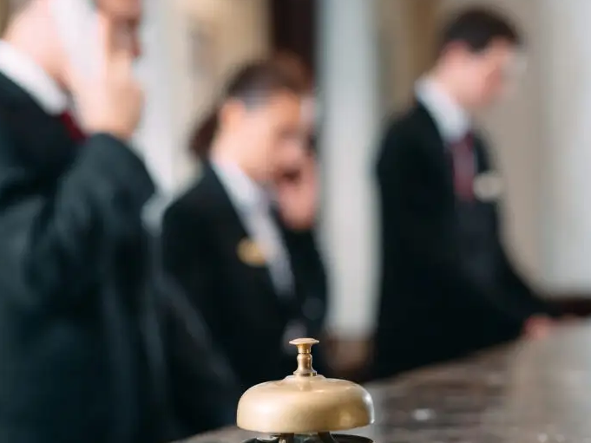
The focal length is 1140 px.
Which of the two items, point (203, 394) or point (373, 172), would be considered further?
point (373, 172)

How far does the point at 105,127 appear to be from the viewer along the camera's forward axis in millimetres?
1972

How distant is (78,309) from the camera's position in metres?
1.95

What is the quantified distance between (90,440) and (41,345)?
0.19m

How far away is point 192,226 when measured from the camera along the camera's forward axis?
2.79 metres

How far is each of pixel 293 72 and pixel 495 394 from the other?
5.07 ft

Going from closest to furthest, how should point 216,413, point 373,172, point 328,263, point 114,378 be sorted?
point 114,378
point 216,413
point 373,172
point 328,263

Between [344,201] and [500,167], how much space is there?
1363mm

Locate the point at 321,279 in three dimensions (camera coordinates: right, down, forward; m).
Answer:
(0.08, 0.17, 3.34)

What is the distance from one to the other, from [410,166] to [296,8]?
3121 mm

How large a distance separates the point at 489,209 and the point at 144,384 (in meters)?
2.20

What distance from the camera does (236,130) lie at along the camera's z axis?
3.05m

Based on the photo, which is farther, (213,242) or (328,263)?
(328,263)

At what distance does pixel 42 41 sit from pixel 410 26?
20.2ft

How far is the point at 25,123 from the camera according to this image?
1990 millimetres

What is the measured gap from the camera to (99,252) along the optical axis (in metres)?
1.86

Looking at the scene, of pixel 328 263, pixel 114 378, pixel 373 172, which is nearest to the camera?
pixel 114 378

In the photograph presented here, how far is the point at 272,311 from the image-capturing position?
9.30 feet

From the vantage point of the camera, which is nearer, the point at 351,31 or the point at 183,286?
the point at 183,286

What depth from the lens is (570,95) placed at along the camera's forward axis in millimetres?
6589

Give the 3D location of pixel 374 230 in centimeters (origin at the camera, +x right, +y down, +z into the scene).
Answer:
(51, 6, 736)

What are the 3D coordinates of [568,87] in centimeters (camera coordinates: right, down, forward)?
(160, -79, 660)

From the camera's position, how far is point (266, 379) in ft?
9.09
